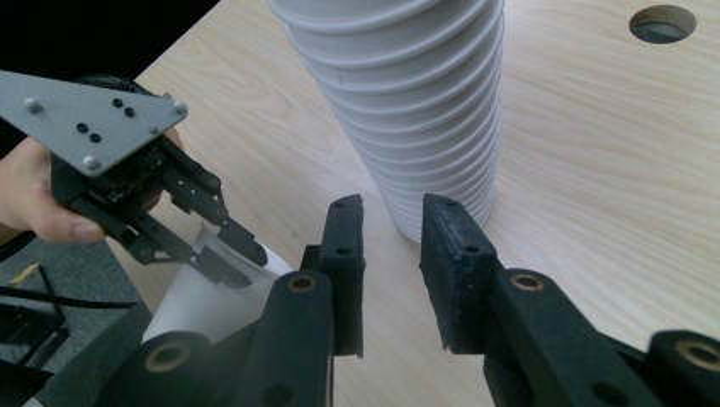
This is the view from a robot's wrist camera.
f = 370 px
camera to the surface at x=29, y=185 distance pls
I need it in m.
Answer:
0.217 metres
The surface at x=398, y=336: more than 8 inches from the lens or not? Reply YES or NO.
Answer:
YES
